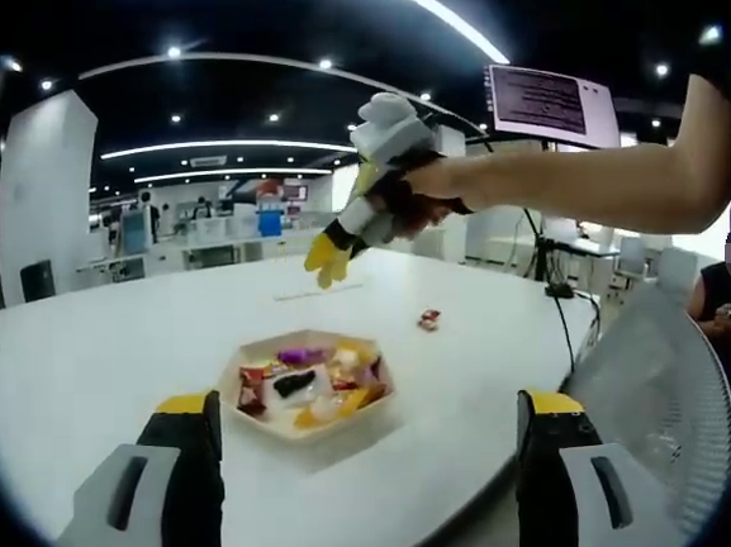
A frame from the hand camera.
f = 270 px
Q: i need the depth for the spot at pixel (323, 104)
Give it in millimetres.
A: approximately 3460 millimetres
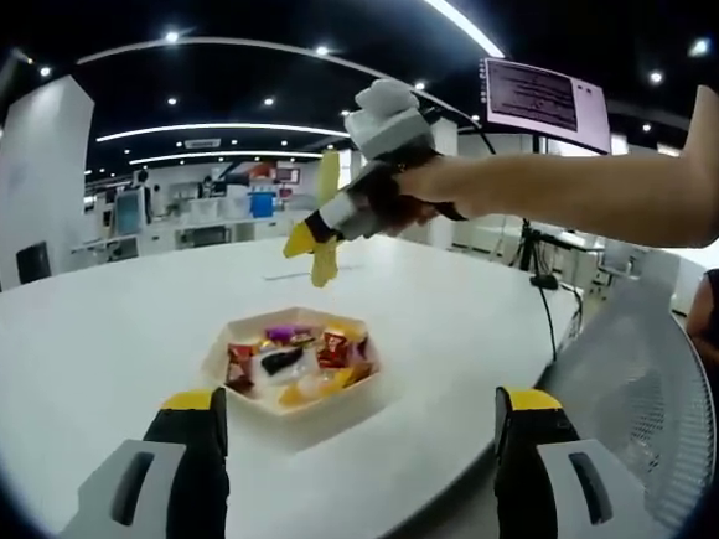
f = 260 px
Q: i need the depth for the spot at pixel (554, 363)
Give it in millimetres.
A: approximately 289 millimetres
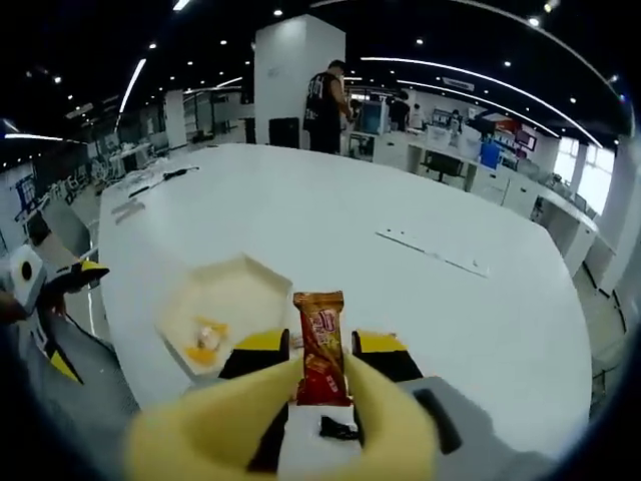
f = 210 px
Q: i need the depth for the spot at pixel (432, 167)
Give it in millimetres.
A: approximately 2662 millimetres
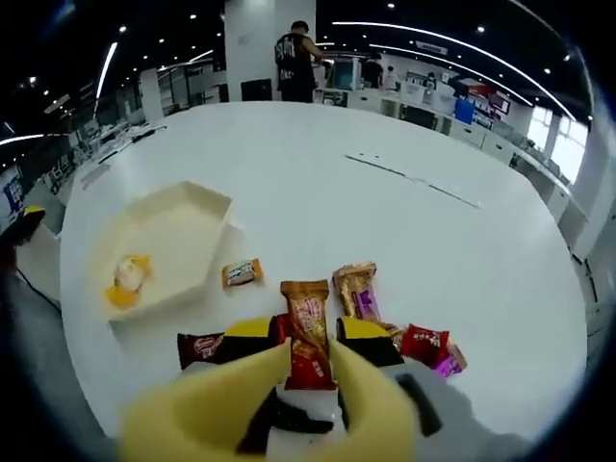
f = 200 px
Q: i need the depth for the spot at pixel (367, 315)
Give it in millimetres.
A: approximately 138 millimetres
